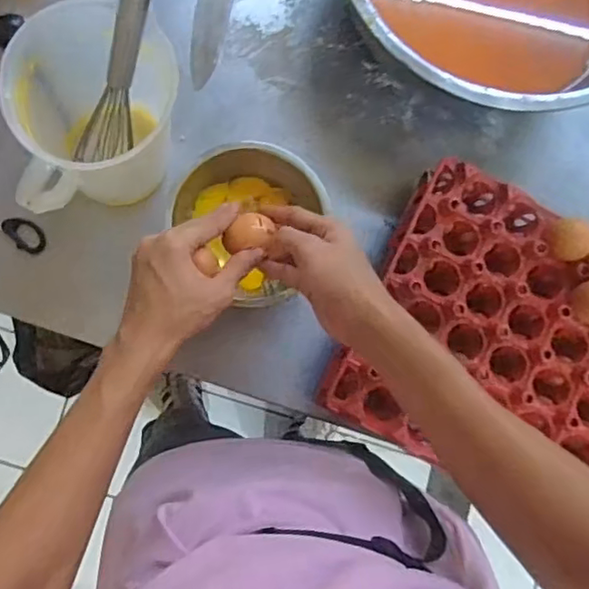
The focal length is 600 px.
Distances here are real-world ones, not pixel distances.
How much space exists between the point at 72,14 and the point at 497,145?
513 mm

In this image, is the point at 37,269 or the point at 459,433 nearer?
the point at 459,433

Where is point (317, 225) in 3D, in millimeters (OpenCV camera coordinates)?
(17, -61, 530)

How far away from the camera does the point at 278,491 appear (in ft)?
1.611

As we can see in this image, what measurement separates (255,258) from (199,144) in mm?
236

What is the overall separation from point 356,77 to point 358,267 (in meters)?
0.347

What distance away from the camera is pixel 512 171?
767 mm

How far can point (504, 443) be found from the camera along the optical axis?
17.39 inches

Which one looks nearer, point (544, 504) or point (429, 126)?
point (544, 504)

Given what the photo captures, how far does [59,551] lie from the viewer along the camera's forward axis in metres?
0.395

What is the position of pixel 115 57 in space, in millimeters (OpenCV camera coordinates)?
(-161, -214, 510)

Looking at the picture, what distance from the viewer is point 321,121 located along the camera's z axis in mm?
734

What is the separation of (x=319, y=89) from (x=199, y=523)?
51.3cm

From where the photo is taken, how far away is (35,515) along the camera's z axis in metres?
0.392

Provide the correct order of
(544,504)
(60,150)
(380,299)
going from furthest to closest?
(60,150) > (380,299) > (544,504)

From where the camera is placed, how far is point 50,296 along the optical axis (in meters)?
0.666

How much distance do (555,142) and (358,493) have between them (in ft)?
1.713

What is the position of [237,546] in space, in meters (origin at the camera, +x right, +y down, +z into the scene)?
(-0.038, 0.156, 0.389)

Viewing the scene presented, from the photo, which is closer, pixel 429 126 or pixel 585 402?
pixel 585 402

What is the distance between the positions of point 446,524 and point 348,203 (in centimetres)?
35.8

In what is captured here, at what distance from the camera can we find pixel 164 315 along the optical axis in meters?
0.476

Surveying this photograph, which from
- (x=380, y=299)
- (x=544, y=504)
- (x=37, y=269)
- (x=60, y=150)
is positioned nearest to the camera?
(x=544, y=504)

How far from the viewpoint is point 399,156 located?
75.0cm
